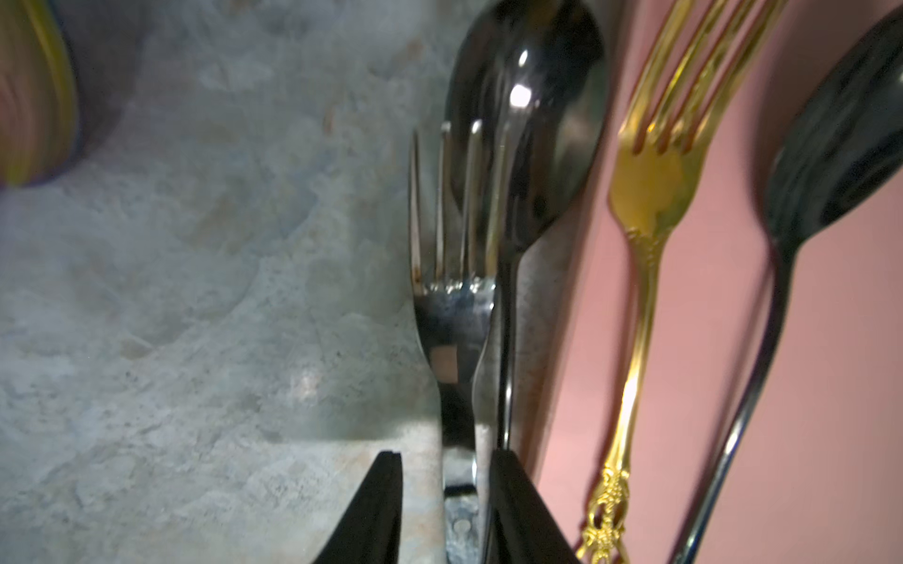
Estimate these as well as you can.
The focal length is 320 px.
How far do the arm's fingertips sit from the silver fork at (453,300)? A rough figure will do.
Answer: roughly 5 centimetres
If I wanted my jaws lined up with the dark spoon at (807,184), how far would I slide sideways? A rough figure will do.
Answer: right: 10 centimetres
Along the hand's own axes, what displacement gets it to the gold fork at (666,134)? A rough figure will do.
Answer: right: 6 centimetres; up: 8 centimetres; forward: 3 centimetres
